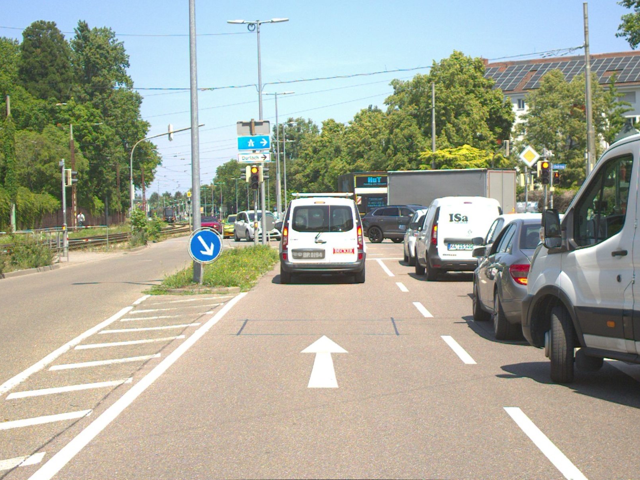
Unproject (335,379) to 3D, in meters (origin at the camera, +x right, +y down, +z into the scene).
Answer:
(0.14, 1.25, 12.38)

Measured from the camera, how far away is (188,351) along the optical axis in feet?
48.3

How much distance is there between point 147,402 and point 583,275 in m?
3.86

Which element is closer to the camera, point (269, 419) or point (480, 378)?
point (269, 419)

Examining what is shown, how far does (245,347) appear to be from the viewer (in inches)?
598

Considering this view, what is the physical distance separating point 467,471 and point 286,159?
41667 millimetres

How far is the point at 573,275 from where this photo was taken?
11897 mm

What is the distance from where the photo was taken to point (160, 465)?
27.0ft

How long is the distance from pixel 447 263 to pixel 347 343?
520 inches

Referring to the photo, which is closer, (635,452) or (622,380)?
(635,452)

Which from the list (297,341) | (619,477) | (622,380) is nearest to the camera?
(619,477)

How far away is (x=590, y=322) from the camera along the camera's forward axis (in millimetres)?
11543

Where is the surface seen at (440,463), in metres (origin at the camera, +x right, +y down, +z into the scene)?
(0.73, 1.35, 8.29)

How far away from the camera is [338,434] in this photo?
9.33 meters

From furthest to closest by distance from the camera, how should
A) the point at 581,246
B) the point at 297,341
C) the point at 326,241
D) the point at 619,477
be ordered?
the point at 326,241
the point at 297,341
the point at 581,246
the point at 619,477

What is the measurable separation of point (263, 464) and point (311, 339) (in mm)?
8044

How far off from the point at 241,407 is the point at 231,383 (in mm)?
1579

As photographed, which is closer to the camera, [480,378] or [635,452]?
[635,452]

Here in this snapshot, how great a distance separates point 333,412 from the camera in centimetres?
1033

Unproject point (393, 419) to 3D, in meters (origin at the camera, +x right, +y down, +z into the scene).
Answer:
(0.54, 1.31, 10.05)

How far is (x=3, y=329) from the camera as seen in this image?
58.6 ft

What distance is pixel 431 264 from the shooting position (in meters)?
31.7

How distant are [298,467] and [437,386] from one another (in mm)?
3932
